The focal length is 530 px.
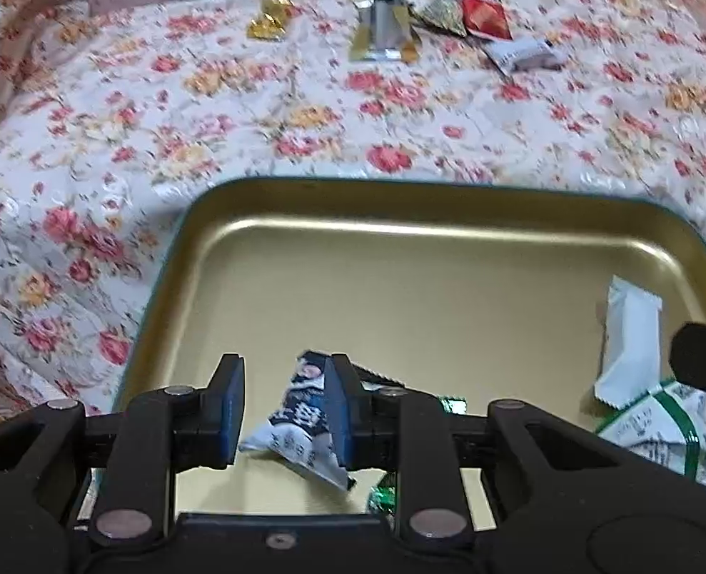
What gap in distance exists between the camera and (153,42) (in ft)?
1.378

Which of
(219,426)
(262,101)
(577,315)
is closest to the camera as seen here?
(219,426)

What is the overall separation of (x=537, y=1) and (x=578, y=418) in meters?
0.403

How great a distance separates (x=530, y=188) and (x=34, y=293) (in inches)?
12.95

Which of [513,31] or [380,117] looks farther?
[513,31]

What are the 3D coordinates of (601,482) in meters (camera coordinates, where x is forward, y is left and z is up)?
(0.068, -0.037, -0.029)

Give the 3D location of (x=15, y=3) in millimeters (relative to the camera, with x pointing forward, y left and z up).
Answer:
(364, 305, 258)

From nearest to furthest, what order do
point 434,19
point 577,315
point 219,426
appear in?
point 219,426 < point 577,315 < point 434,19

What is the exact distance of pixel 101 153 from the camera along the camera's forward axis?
0.322 m

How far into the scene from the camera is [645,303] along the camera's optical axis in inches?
10.18

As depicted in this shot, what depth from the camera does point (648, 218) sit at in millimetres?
298

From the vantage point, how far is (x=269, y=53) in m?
0.393

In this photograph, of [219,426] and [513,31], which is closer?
[219,426]

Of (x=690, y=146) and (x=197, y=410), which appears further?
(x=690, y=146)

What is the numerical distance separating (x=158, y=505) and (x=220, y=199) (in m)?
0.252

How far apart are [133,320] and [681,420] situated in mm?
323

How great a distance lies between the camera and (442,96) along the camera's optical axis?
0.355 m

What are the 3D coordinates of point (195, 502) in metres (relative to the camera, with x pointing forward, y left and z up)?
(0.215, 0.067, -0.097)

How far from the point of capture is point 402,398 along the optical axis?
0.103 m

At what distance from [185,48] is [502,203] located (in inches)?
11.76

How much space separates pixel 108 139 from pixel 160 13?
20.1 centimetres

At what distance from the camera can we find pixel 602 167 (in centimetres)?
30.7

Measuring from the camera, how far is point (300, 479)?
0.733 feet
